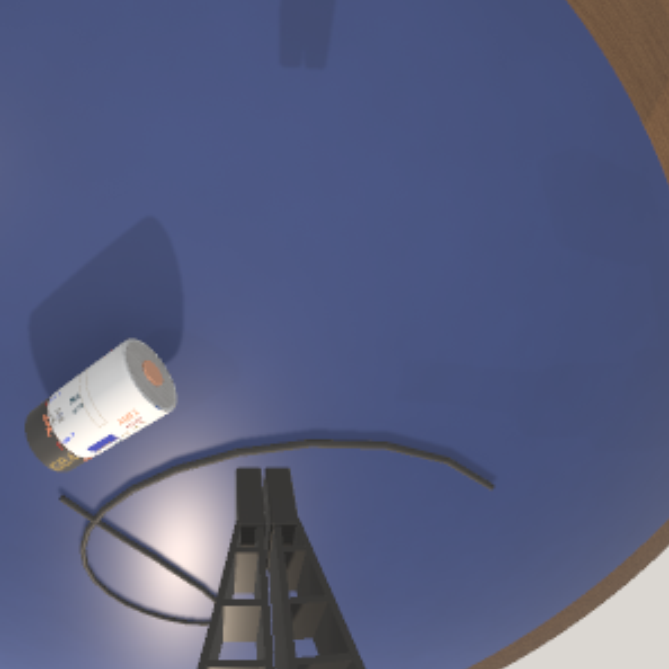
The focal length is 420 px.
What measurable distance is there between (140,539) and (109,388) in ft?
0.446

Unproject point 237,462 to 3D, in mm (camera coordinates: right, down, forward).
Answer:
(-47, 65, 197)

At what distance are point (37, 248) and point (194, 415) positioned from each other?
0.334 feet

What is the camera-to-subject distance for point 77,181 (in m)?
0.124

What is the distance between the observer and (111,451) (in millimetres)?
177

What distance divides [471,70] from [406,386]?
14.5 centimetres

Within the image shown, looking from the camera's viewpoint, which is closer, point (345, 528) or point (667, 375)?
point (345, 528)

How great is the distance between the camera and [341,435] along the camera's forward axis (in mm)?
204

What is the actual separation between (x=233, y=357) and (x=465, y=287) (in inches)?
4.26

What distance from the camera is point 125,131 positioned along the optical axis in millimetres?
122

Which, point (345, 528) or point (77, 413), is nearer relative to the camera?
point (77, 413)

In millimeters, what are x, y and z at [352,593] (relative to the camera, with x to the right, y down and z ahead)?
(25, 200, 285)

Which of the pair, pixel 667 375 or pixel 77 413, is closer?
pixel 77 413

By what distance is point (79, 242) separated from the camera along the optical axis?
13.4 centimetres

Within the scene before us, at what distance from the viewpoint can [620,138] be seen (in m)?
0.171

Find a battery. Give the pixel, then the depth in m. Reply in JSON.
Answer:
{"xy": [100, 406], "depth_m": 0.131}

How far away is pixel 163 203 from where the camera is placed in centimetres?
13.7

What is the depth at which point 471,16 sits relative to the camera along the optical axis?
5.23 inches
